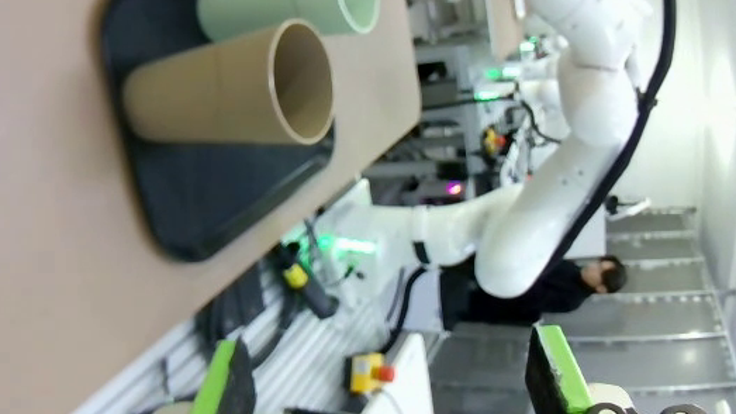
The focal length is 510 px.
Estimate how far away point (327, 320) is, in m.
0.98
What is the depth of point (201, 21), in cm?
47.2
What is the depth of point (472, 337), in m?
4.28
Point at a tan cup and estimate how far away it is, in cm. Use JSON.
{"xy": [252, 89], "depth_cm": 31.6}
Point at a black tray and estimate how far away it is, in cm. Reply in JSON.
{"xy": [204, 195], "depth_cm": 48.0}
